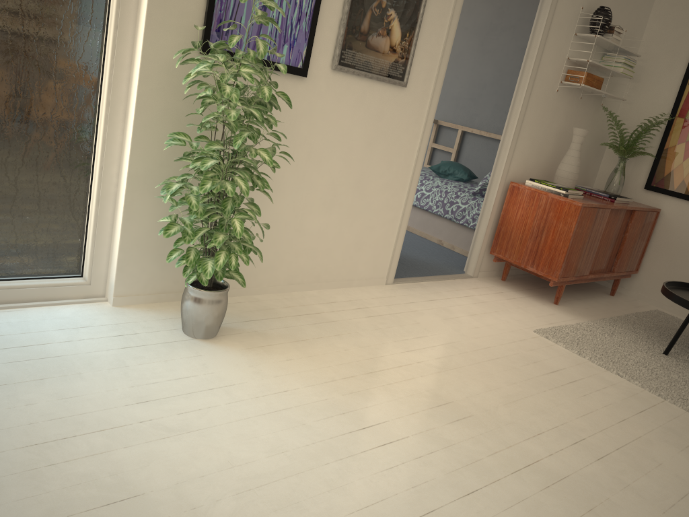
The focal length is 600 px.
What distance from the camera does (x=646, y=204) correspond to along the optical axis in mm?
4648

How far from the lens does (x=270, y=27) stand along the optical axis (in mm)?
2587

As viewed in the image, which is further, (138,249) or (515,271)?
(515,271)

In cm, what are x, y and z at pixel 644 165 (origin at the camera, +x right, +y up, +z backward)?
(236, 70, -469)

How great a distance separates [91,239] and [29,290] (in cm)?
31

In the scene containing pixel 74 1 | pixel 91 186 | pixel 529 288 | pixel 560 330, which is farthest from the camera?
pixel 529 288

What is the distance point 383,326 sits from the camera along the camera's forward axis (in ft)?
9.90

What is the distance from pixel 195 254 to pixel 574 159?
2.97 m

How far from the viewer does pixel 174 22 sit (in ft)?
7.66

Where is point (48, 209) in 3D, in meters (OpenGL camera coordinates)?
(-1.19, 0.18, -2.39)

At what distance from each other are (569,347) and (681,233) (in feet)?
6.26

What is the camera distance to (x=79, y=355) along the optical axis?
213 centimetres

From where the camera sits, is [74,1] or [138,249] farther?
[138,249]

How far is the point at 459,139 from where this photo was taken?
595 cm

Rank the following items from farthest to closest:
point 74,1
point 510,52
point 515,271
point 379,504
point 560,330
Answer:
point 510,52, point 515,271, point 560,330, point 74,1, point 379,504

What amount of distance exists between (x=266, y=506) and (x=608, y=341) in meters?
2.59

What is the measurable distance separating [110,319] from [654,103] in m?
4.26

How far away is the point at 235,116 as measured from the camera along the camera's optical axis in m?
2.05

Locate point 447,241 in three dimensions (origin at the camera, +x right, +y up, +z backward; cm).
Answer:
(87, 11, -503)

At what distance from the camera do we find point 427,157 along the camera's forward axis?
626cm

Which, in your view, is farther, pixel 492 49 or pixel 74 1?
pixel 492 49

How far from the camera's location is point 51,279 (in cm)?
248

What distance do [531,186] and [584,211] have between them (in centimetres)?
40
